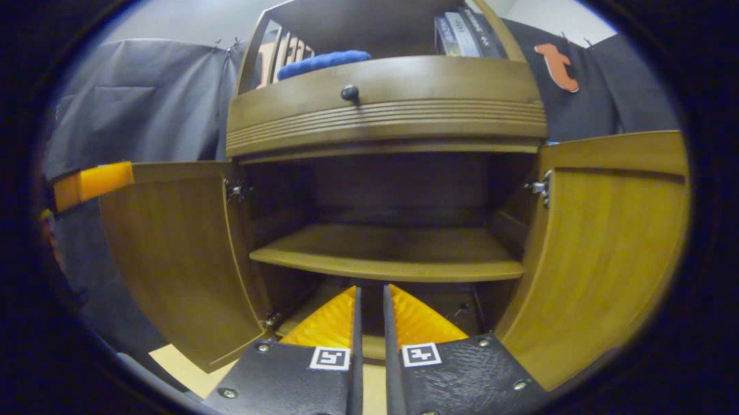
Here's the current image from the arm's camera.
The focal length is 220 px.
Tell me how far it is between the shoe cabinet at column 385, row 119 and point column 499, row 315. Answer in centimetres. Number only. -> 44
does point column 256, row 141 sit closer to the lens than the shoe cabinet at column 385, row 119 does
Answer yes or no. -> no
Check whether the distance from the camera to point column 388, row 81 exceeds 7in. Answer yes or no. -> yes
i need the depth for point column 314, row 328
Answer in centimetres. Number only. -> 9
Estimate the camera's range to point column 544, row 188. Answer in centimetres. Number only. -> 20
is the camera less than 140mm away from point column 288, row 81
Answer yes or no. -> no
